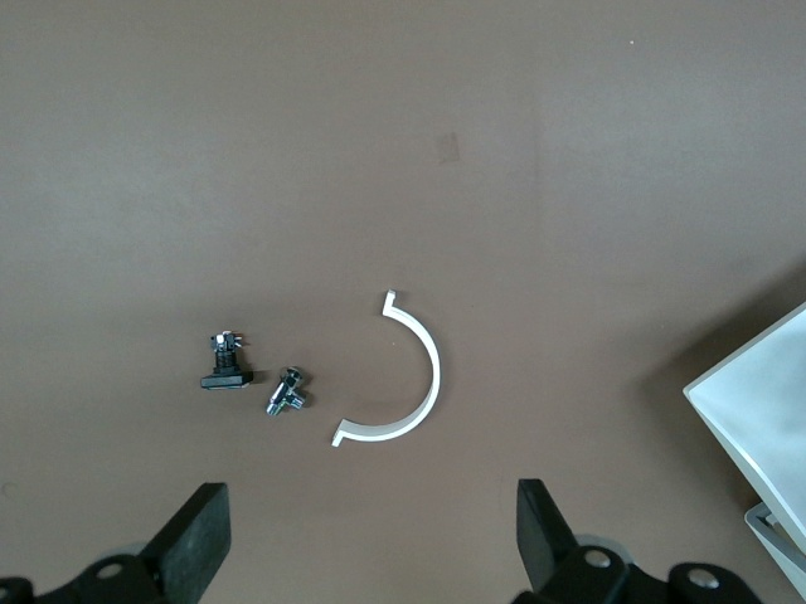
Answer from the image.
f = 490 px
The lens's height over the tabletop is 21.3 inches.
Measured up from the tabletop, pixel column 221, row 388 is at 0.8 inches.
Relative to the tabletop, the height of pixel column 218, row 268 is 0.0 inches.
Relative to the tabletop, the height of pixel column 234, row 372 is 0.7 inches.
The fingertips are 15.5 inches off the tabletop.
